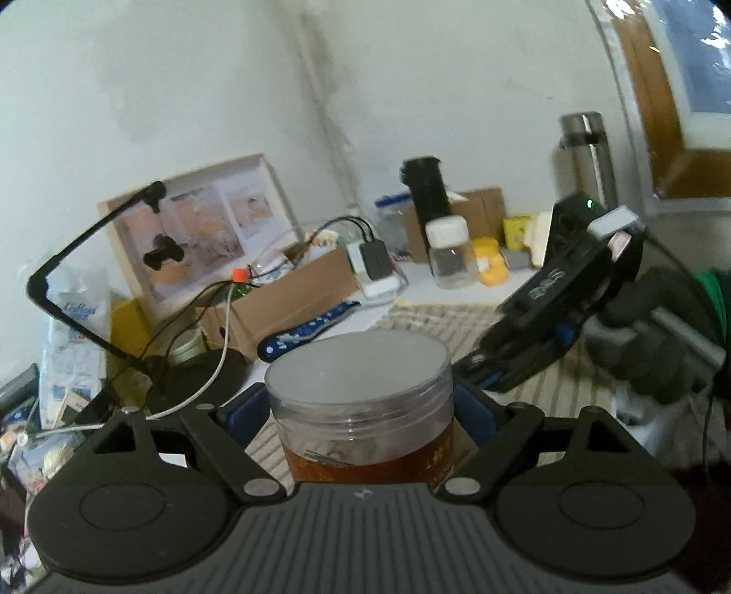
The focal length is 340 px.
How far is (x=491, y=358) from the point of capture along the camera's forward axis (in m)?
0.185

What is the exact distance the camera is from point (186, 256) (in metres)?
0.547

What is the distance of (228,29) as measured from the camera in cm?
59.0

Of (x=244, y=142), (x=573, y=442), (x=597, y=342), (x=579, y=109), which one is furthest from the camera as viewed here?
(x=244, y=142)

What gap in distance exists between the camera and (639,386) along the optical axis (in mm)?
165

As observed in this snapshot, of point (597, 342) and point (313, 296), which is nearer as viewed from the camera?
point (597, 342)

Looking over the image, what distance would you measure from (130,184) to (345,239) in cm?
43.7

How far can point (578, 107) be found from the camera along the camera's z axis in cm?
47.2

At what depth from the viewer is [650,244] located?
0.551 ft

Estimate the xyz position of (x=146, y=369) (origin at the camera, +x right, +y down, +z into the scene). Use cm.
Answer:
(-28.0, 8.5, 37.6)

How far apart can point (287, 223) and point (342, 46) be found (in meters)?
0.501

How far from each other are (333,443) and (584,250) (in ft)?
0.550

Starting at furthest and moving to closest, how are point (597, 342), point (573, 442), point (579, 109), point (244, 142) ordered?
1. point (244, 142)
2. point (579, 109)
3. point (597, 342)
4. point (573, 442)

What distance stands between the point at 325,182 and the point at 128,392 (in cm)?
67.5

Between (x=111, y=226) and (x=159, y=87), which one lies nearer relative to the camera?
(x=111, y=226)

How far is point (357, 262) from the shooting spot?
655 mm

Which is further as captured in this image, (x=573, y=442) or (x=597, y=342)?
(x=597, y=342)

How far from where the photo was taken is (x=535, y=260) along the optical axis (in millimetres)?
484

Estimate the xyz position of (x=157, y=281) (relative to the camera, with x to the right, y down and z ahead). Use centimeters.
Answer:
(-34.0, -3.7, 49.6)

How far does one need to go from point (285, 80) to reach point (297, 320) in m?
0.638

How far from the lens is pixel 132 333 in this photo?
1.436 ft

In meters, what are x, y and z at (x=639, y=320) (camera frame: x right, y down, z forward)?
(0.183, 0.011, 0.171)

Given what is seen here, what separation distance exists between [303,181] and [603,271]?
74.6 cm
